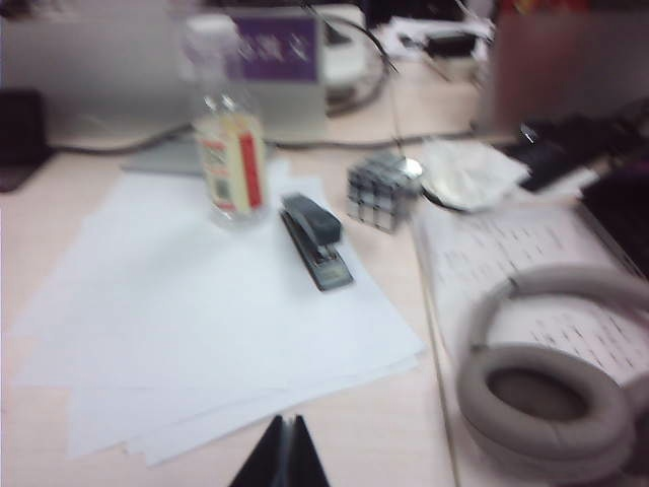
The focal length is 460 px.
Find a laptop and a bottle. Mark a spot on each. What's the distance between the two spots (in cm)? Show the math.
Laptop: at (614, 207), depth ≈ 47.1 cm
Bottle: at (228, 134), depth ≈ 42.5 cm
Gap across the image ≈ 38.7 cm
Depth gap = 47.1 − 42.5 = 4.6 cm
Distance = √(gap across the image² + depth gap²) = √(38.7² + 4.6²) = 39.0 cm
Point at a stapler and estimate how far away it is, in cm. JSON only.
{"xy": [314, 228], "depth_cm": 40.2}
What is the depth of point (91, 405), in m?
0.330
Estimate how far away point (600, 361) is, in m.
0.350
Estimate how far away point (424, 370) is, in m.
0.347
